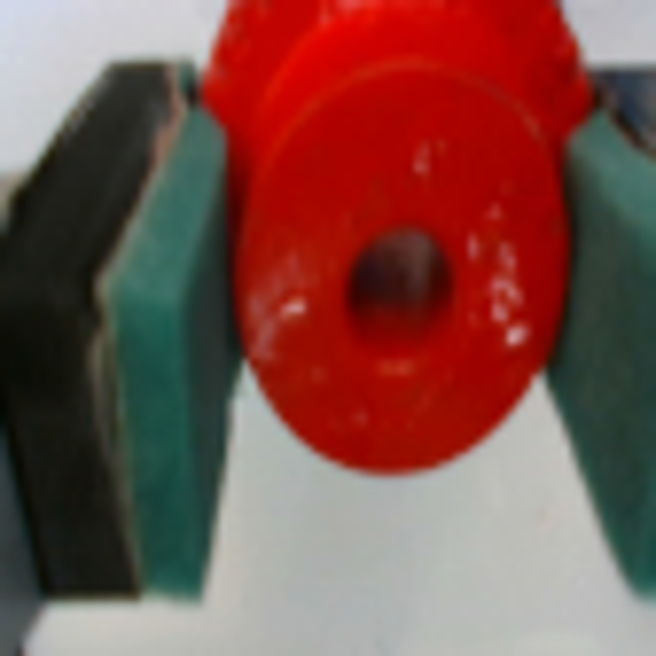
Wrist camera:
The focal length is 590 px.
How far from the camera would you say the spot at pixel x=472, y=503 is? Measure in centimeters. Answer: around 33.1cm
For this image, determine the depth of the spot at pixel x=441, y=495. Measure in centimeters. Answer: around 32.7cm
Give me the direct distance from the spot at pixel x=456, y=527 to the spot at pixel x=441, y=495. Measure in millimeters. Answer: around 26mm
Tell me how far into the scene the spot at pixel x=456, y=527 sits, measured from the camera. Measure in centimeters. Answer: around 33.5cm
